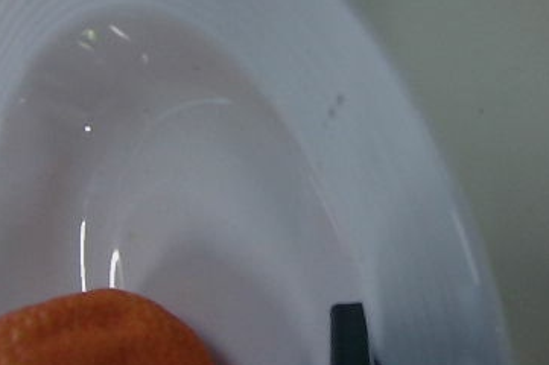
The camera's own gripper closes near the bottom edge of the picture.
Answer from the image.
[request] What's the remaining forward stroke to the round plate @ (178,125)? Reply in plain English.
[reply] The approach depth from the fingertips to the round plate @ (178,125) is about 3.4 cm.
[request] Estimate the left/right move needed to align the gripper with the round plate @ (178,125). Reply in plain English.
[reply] The TCP must translate sideways to align with the round plate @ (178,125), by 5.2 cm left.
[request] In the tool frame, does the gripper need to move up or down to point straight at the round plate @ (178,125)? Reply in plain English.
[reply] For pointing at the round plate @ (178,125), the required vertical shift in gripper coordinates is up.
